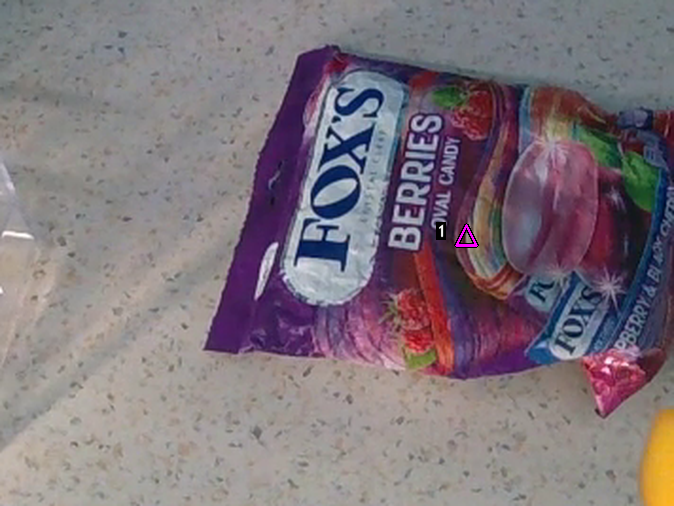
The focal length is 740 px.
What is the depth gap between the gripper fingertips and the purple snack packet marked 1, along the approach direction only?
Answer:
14.6 cm
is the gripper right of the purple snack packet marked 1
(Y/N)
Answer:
N
